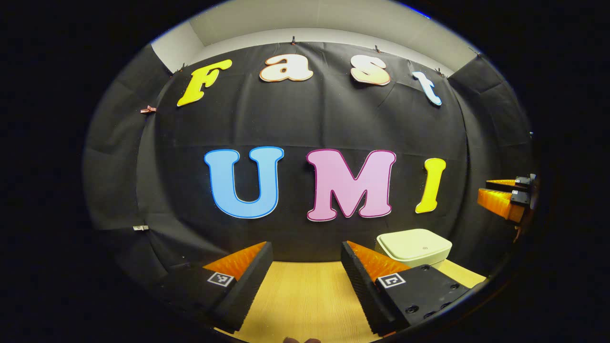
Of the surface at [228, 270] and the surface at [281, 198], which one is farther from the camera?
surface at [281, 198]

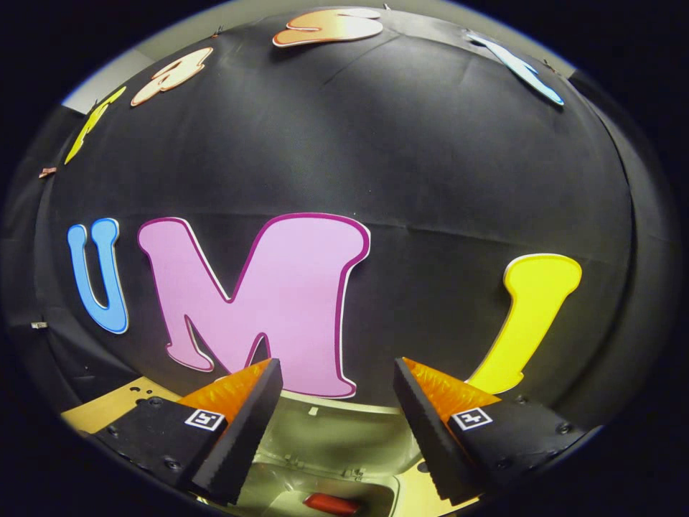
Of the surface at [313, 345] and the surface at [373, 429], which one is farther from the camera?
surface at [313, 345]

